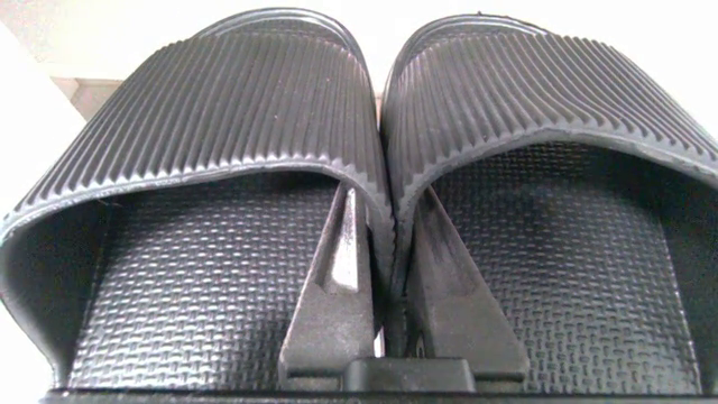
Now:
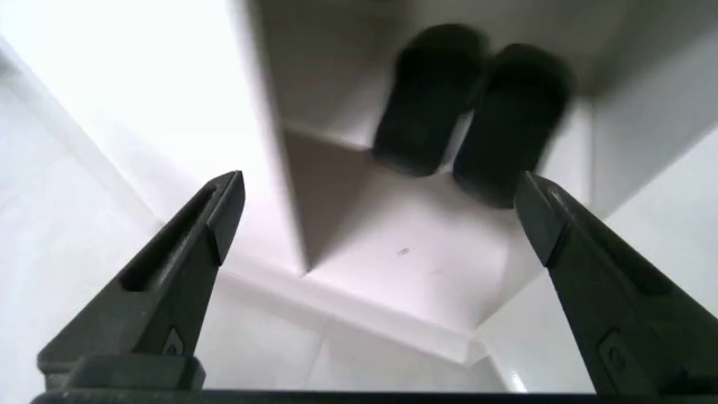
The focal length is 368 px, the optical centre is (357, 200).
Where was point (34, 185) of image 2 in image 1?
out of view
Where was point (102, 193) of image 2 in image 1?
out of view
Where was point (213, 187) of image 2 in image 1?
on the gripper
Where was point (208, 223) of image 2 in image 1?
on the gripper
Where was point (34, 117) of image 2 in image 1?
out of view
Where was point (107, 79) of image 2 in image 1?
out of view
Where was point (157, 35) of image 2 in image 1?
out of view
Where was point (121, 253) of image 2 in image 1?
out of view
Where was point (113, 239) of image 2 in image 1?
out of view
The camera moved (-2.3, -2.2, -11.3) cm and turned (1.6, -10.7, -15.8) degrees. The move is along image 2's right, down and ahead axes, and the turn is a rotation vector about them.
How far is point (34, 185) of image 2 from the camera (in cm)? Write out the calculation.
Match in image 1: out of view, so can't triangulate
Estimated depth ~ 78.8 cm
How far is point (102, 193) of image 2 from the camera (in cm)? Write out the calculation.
Match in image 1: out of view, so can't triangulate
Estimated depth ~ 77.8 cm
